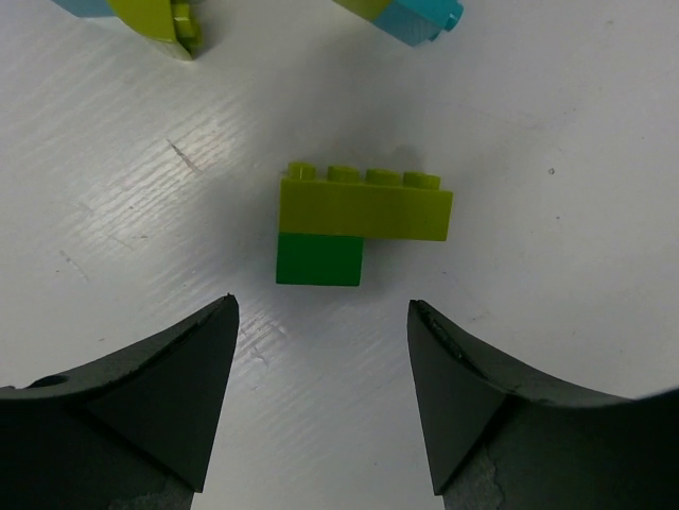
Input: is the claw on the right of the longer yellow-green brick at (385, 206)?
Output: no
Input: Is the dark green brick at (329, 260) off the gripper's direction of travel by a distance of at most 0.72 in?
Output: yes
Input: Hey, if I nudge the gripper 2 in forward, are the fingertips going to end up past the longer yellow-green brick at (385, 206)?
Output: yes
